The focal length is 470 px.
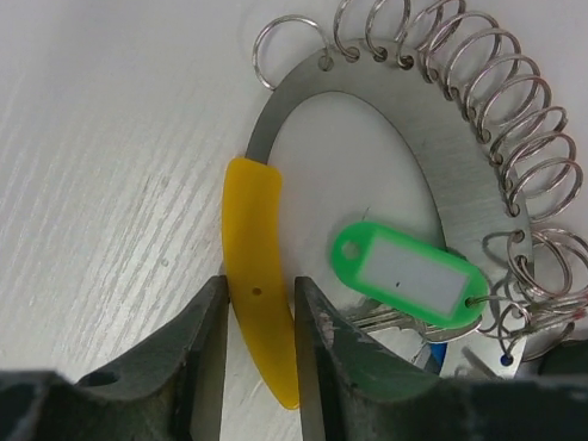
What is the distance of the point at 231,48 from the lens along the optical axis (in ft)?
0.433

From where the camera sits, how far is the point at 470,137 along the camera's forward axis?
138 millimetres

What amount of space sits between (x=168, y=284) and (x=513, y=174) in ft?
0.358

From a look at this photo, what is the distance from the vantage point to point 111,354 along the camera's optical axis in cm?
14.6

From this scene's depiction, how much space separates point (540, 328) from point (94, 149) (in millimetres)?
148

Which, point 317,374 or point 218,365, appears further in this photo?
point 218,365

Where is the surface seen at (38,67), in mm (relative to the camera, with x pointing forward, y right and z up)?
(131, -74, 45)

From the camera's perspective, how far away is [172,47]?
131 millimetres

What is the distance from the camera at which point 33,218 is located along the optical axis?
0.451 feet

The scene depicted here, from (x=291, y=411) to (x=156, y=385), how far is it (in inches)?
3.67

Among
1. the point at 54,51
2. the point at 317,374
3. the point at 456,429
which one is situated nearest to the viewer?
the point at 456,429

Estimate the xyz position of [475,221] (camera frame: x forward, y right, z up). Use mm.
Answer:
(143, 54, 0)

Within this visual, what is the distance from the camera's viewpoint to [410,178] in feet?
0.461

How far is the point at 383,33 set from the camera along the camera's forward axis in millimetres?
133

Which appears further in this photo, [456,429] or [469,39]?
[469,39]

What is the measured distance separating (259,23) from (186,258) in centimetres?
7.2

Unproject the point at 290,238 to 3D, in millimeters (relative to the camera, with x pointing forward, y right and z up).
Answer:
(142, -1, -6)

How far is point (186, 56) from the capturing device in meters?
0.132

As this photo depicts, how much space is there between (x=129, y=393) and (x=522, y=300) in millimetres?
126

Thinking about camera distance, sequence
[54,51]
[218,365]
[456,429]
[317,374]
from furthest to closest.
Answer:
1. [54,51]
2. [218,365]
3. [317,374]
4. [456,429]

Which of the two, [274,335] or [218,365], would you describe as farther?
[274,335]

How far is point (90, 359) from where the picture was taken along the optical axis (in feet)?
0.478

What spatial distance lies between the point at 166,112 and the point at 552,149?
11.4cm
